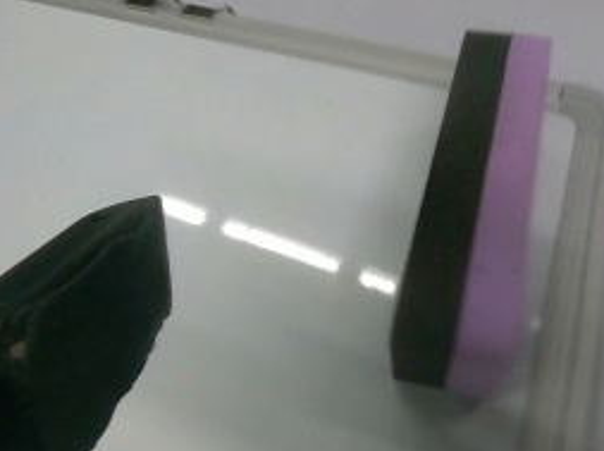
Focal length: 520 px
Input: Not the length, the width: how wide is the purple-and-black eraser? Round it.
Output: 1 inch.
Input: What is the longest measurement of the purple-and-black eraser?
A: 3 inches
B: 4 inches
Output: B
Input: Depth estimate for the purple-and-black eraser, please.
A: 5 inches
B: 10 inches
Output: A
